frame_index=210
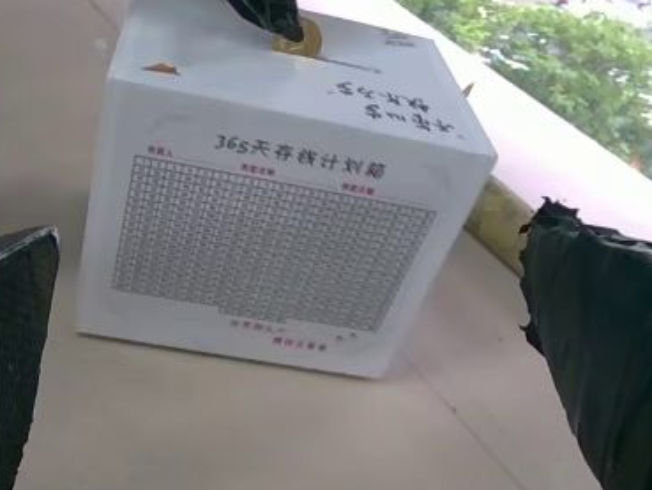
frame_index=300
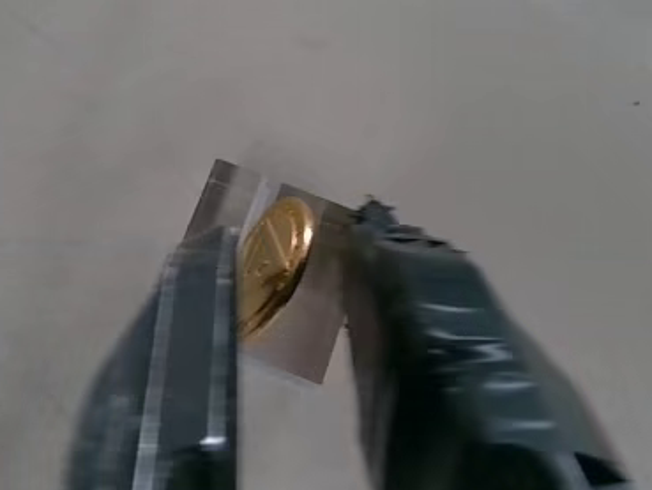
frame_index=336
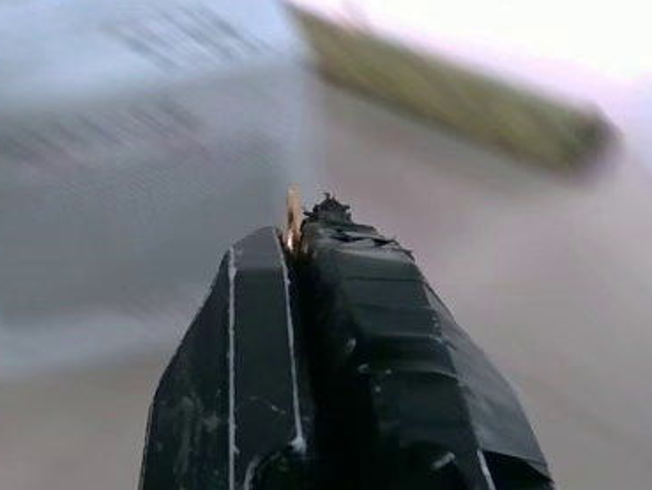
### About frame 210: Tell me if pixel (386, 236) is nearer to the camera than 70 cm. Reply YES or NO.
YES

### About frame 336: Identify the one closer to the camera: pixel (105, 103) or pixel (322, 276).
Pixel (322, 276)

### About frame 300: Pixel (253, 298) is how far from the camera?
10.2 cm

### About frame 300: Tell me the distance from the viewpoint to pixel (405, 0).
15.5 cm

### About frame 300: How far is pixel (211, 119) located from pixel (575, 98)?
7.8 cm

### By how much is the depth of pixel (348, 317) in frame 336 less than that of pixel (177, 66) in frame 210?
21.4 cm

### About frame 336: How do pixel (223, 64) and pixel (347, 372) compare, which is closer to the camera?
Pixel (347, 372)

